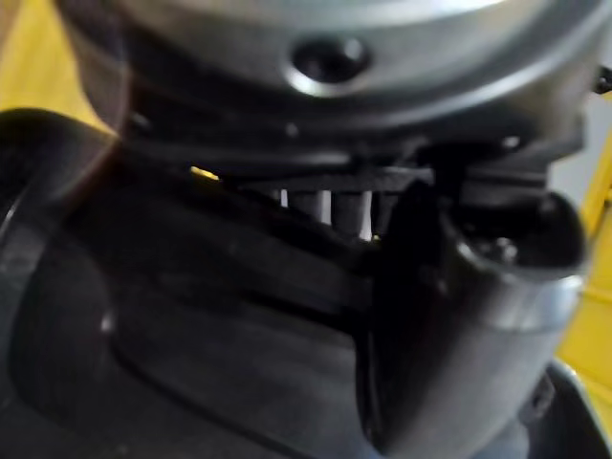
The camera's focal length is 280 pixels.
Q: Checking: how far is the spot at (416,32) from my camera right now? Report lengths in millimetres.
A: I'd estimate 36 millimetres.
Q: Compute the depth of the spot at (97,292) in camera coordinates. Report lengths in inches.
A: Approximately 3.3 inches.
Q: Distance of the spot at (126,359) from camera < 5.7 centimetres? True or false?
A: False.
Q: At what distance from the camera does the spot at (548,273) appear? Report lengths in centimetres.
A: 4.1 centimetres from the camera.
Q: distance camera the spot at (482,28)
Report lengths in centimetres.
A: 3.5 centimetres or so.
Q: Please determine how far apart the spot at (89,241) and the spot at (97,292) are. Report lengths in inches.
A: 0.6 inches
